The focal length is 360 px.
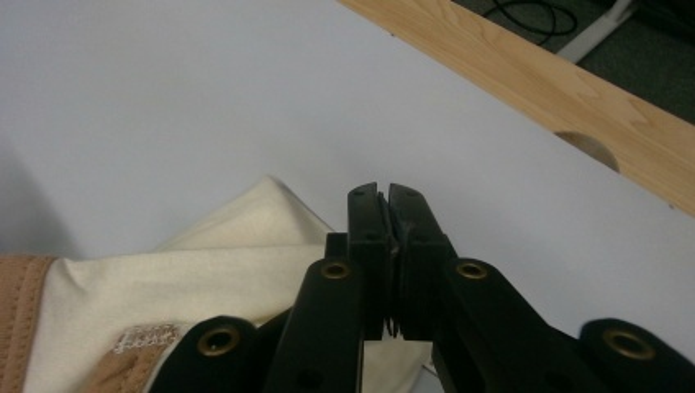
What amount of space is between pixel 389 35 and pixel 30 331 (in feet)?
0.86

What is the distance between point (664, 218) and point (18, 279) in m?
0.31

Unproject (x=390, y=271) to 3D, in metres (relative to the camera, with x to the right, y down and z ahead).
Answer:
(0.010, 0.017, 0.083)

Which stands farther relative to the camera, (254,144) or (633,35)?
(633,35)

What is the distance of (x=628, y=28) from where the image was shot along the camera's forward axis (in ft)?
4.30

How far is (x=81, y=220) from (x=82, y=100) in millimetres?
90

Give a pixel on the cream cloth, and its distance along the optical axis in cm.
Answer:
(238,246), 17.4 cm

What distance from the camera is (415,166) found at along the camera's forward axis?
0.659 feet

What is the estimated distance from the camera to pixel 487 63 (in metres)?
0.28

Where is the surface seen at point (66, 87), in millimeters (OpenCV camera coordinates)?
(-181, -70, 229)

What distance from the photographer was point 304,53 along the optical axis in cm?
24.8

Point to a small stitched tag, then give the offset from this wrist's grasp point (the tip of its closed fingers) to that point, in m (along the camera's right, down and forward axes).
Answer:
(148,338), offset (-0.089, 0.051, 0.031)

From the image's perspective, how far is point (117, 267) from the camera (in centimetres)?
16.0

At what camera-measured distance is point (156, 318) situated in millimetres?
151

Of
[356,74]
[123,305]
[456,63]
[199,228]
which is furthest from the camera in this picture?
[456,63]

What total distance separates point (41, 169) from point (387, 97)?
20.4 centimetres

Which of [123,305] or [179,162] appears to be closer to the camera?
[123,305]

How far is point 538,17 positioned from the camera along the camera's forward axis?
4.389 feet

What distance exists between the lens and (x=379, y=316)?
0.266ft

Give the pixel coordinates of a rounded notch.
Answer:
[592,148]
